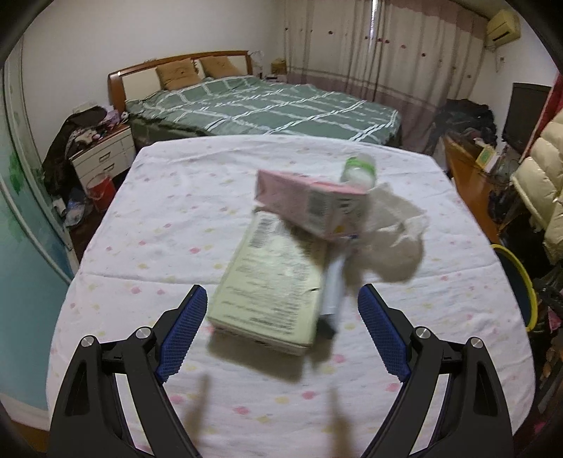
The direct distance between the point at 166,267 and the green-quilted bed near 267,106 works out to 1.406 m.
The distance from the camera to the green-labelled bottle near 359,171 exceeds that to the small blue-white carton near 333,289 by 0.114 m.
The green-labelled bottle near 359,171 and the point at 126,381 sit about 0.339 m from each other.
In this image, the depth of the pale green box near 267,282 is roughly 0.157 m.
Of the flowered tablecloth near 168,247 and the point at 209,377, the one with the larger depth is the flowered tablecloth near 168,247.
